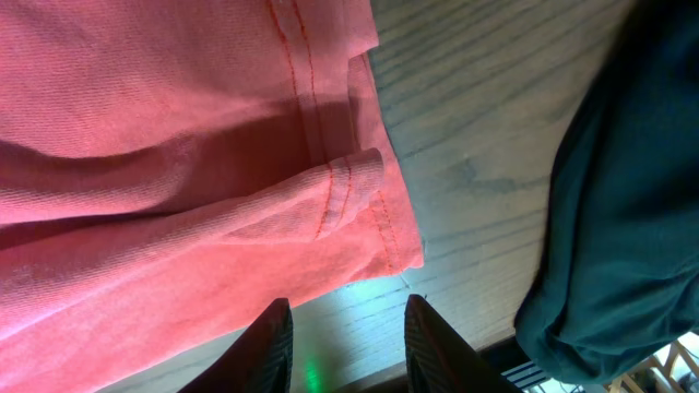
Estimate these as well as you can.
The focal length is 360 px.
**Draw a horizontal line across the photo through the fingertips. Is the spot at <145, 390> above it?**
no

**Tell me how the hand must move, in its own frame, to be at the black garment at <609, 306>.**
right by 0.165 meters; down by 0.084 meters; forward by 0.101 meters

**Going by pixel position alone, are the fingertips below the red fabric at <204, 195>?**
yes

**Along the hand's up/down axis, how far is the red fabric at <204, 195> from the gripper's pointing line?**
up by 0.017 meters

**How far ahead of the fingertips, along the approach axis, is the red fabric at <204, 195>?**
0.045 meters

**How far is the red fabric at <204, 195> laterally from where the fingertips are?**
left by 0.052 meters

